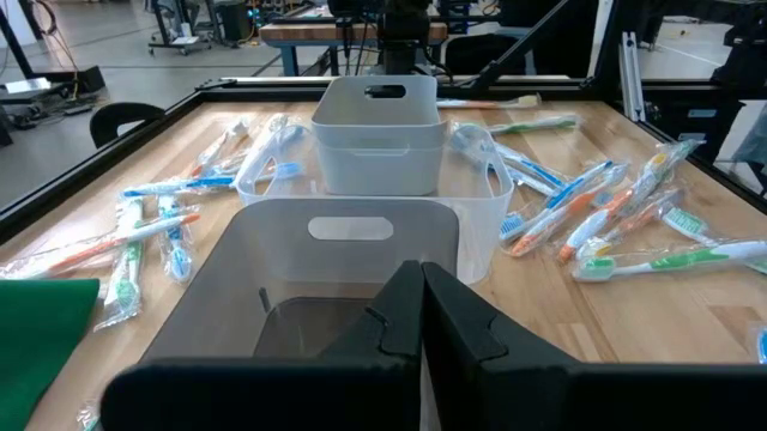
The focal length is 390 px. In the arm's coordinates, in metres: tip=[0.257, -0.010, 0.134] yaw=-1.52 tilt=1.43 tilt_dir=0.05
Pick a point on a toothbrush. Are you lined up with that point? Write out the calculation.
Toothbrush: pixel (595, 269)
Spot straight below the gripper: below the image
Gap right in the image ≈ 0.159 m
Gap up in the image ≈ 0.172 m
Image right, in the arm's axes = (cos(yaw), sin(yaw)) = (cos(-1.52), sin(-1.52)) = (0.051, -0.999)
Image up, in the arm's axes = (-sin(yaw), cos(yaw)) = (0.999, 0.051)
Move = gap right × image right + gap up × image up = 0.159 × (0.051, -0.999) + 0.172 × (0.999, 0.051) = (0.180, -0.150) m
New position = tip + move = (0.257, -0.010) + (0.180, -0.150) = (0.437, -0.160) m
Distance to move = √(0.180² + (-0.150)²) = 0.234 m
Lined up (within 0.02 m)? 0.234 ≥ 0.02, so no
